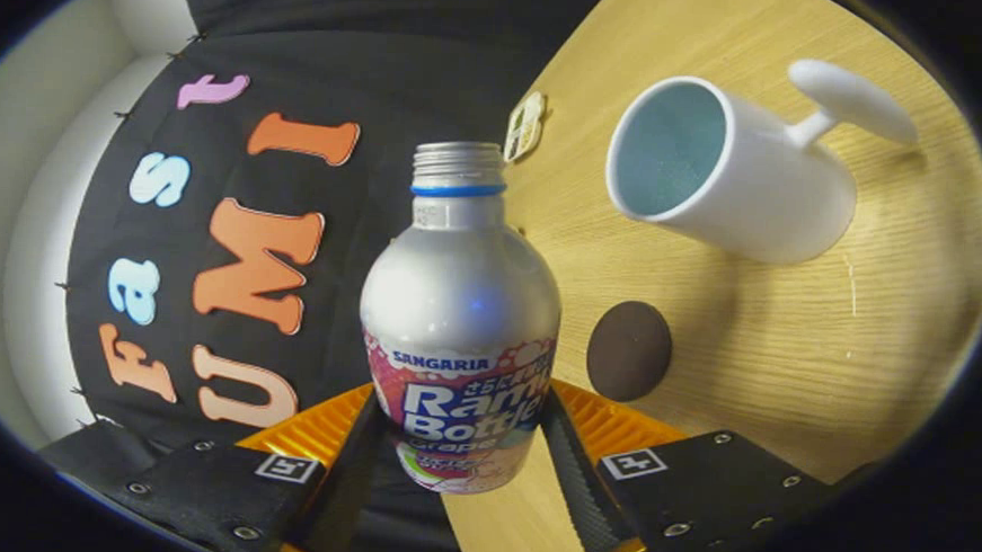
Prompt: Is it false or true that the white cup lies on the side of the bottle @ (458, 294) opposite the right? Return JSON.
Response: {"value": "false"}

Prompt: From the camera's view, a person staring at the white cup hears 'look at the bottle @ (458, 294)'. Which way do they turn, right or left? Return JSON.
Response: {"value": "left"}

